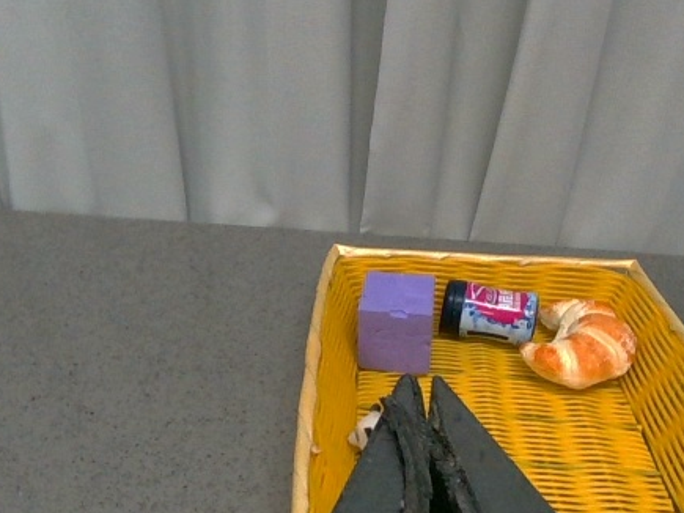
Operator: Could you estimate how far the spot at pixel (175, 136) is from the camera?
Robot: I'd say 671 millimetres.
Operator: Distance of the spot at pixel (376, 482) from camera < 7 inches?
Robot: Yes
